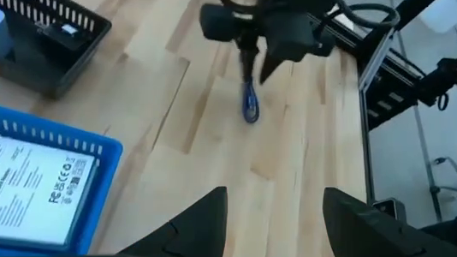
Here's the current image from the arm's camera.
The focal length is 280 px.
Please state the horizontal and vertical adjustment that aligns the gripper's axis with the black slotted basket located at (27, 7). [mm] No need to be exact.
left 278 mm, up 105 mm
How far to go forward till I'm level with the black slotted basket? [mm] No need to be exact.
269 mm
